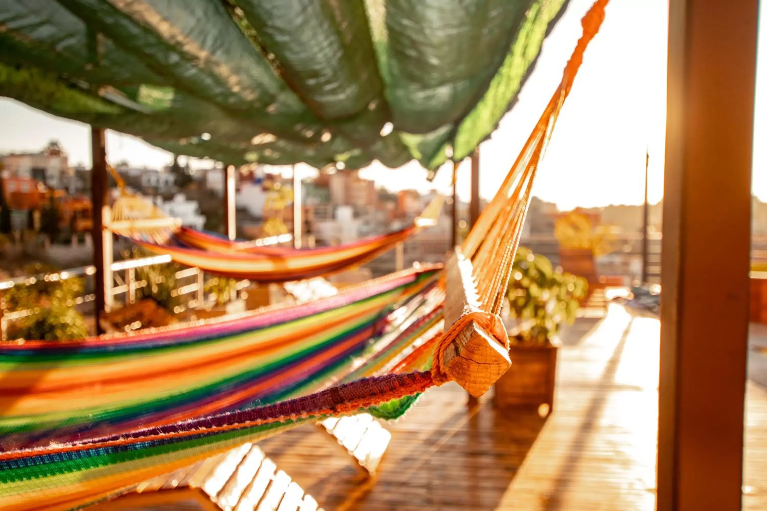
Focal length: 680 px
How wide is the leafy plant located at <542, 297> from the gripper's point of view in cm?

61 centimetres

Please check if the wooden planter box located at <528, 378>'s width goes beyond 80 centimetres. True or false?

false

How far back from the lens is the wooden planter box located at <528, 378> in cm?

468 centimetres

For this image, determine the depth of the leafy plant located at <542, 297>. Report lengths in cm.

466 centimetres

